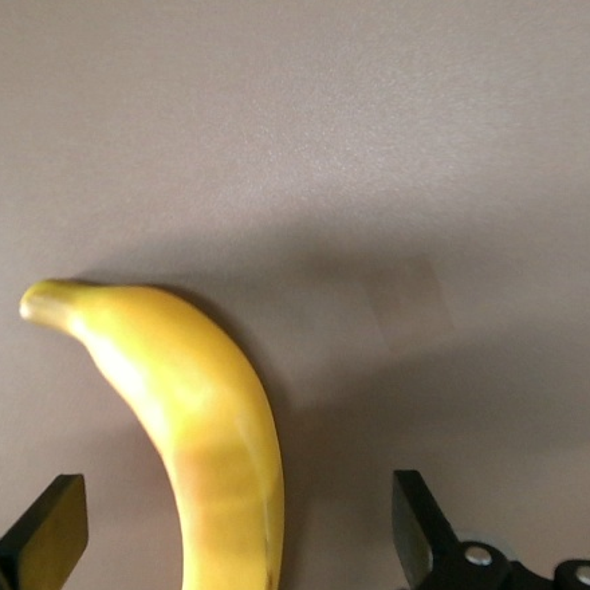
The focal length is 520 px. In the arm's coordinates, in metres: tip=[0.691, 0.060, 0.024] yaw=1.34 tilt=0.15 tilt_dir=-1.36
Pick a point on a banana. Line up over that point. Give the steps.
Banana: at (204, 429)
Where the gripper would land: (242, 483)
Error right in the picture ~ -0.012 m
Error up in the picture ~ 0.019 m
Picture right, in the arm's axes = (cos(yaw), sin(yaw)) = (cos(1.34), sin(1.34)) = (0.229, 0.973)
Picture up, in the arm's axes = (-sin(yaw), cos(yaw)) = (-0.973, 0.229)
Move = error right * picture right + error up * picture up = -0.012 * (0.229, 0.973) + 0.019 * (-0.973, 0.229) = (-0.021, -0.007) m
New position = tip + move = (0.691, 0.060) + (-0.021, -0.007) = (0.670, 0.053) m
Distance to move = sqrt((-0.021)**2 + (-0.007)**2) = 0.022 m
Lined up before the move (within 0.02 m)? 0.022 >= 0.02, so no
